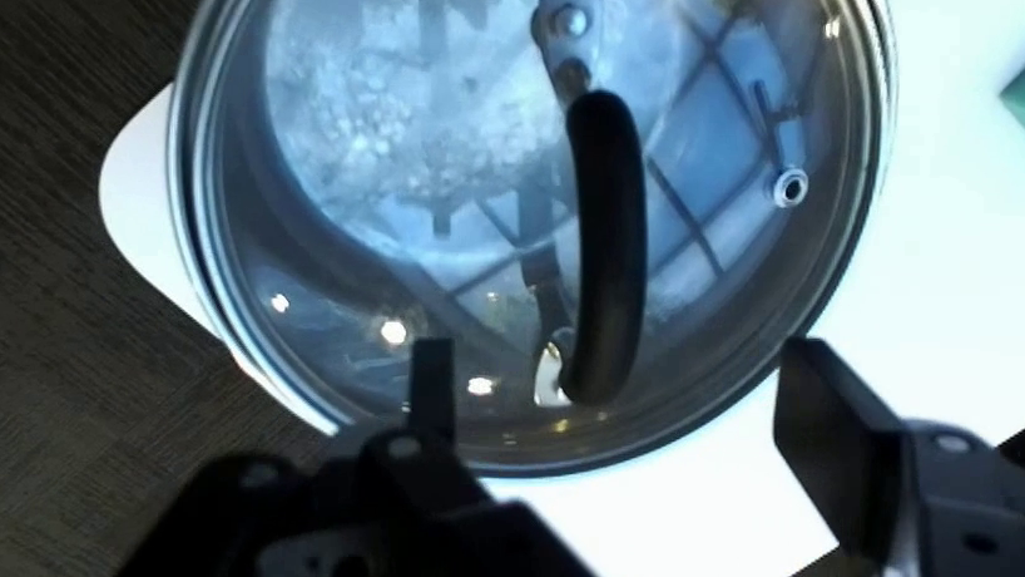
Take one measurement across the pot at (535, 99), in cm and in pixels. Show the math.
Real size ≈ 18.0 cm
Opposite edges: (168, 154), (885, 154)
Apparent size = 885 - 168 = 717 px
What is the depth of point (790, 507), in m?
0.439
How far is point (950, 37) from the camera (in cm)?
33.1
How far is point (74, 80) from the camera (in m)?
0.926
